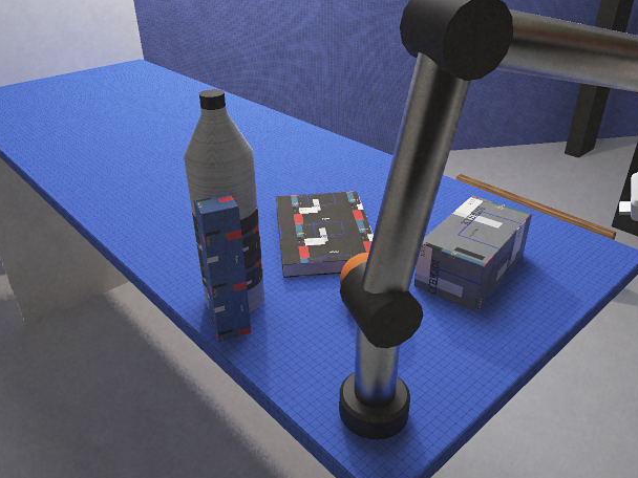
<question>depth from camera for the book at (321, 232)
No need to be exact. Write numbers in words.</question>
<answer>Nine hundred thirty-three millimetres</answer>
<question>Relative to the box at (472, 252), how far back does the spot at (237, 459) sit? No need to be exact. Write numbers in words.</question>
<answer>Eight hundred fifty-seven millimetres</answer>
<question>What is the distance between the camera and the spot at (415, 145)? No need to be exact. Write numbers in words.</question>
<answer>Four hundred fifty-five millimetres</answer>
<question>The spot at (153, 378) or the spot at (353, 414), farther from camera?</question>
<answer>The spot at (153, 378)</answer>
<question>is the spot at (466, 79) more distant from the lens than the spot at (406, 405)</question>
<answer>No</answer>
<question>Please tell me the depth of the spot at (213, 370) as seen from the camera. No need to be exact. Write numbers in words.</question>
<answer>One thousand nine hundred thirty-nine millimetres</answer>
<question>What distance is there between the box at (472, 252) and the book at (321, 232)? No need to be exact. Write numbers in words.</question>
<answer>Two hundred sixty-five millimetres</answer>
